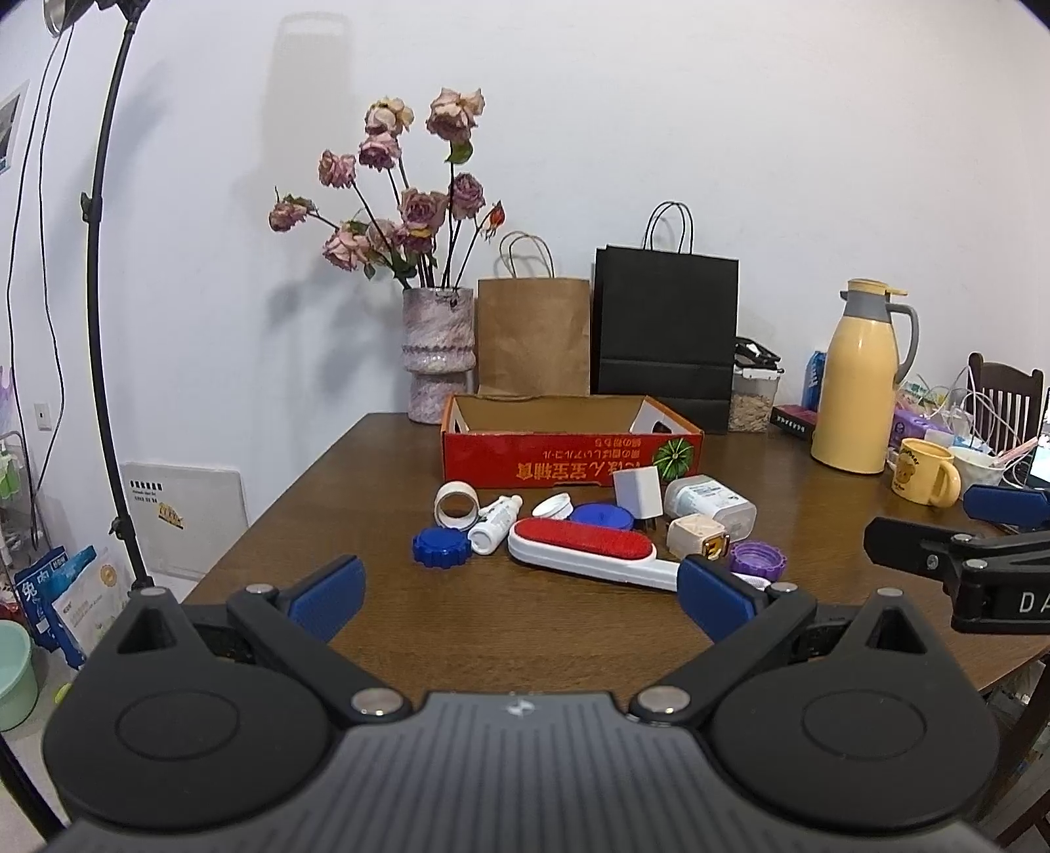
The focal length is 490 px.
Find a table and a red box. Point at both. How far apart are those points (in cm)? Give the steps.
Table: at (367, 485), depth: about 58.8 cm
Red box: at (571, 459), depth: about 58.9 cm
Difference in the image plane: about 25.4 cm
Depth difference = 58.9 - 58.8 = 0.1 cm
Total distance = sqrt(difference in the image plane^2 + depth difference^2) = sqrt(25.4^2 + 0.1^2) = 25.4 cm
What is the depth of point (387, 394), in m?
0.967
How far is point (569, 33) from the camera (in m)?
0.748
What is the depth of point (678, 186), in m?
0.849
